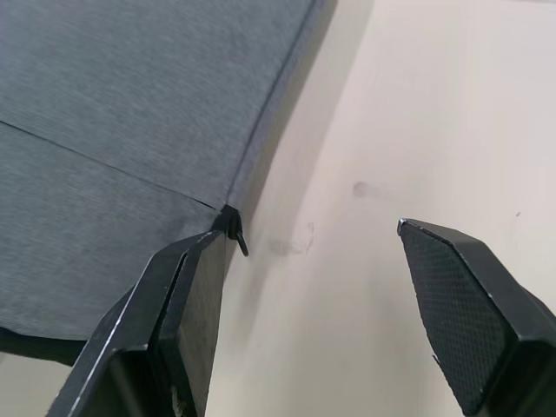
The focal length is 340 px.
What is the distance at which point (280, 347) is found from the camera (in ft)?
0.539

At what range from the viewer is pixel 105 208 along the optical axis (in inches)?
5.46

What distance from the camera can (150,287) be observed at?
0.065 m

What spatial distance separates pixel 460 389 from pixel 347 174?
0.134m

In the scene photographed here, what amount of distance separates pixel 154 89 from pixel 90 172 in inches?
1.80

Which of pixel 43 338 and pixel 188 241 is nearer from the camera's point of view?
pixel 188 241

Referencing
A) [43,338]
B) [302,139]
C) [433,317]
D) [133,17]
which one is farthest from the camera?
[302,139]

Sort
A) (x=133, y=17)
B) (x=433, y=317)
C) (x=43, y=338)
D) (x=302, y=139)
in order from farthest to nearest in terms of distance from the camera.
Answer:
(x=302, y=139), (x=133, y=17), (x=43, y=338), (x=433, y=317)

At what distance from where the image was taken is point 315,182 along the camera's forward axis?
193 mm

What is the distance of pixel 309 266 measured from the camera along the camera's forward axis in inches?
6.94

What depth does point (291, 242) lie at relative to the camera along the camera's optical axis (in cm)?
18.1

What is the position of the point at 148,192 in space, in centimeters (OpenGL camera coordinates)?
(-5.4, 0.6, -14.1)

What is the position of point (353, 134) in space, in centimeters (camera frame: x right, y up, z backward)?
(4.4, 4.4, -20.4)

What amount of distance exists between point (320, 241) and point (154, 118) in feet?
0.328

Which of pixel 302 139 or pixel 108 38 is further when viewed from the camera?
pixel 302 139

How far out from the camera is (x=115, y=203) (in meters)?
0.139

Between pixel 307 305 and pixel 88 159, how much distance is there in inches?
4.69

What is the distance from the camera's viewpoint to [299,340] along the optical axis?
0.537 feet

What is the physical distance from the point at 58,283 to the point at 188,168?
0.229ft

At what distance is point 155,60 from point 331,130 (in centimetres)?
10.2

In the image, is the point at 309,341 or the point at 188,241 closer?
the point at 188,241

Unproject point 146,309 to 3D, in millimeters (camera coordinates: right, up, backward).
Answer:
(-24, -18, -61)

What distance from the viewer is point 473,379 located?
68mm
